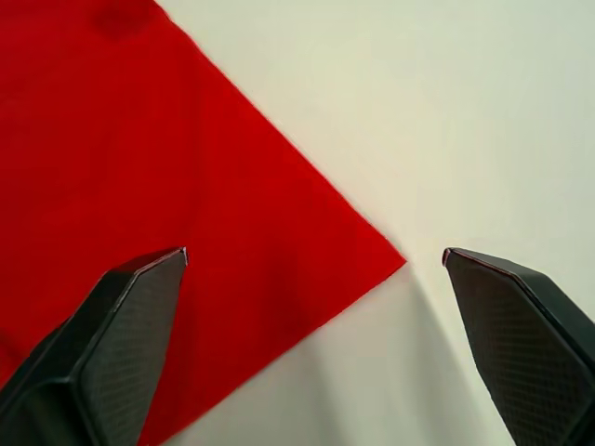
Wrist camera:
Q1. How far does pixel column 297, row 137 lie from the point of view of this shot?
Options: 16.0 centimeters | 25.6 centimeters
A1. 16.0 centimeters

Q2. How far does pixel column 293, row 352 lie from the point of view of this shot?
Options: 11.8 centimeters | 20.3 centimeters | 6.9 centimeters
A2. 11.8 centimeters

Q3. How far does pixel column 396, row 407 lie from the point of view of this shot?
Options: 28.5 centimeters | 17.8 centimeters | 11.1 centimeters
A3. 11.1 centimeters

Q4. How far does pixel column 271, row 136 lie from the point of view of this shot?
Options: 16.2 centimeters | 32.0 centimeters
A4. 16.2 centimeters

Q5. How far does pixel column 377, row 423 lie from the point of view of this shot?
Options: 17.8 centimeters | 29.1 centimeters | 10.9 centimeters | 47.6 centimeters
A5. 10.9 centimeters

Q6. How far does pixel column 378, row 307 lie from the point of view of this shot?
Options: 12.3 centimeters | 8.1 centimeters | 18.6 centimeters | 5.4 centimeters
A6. 12.3 centimeters

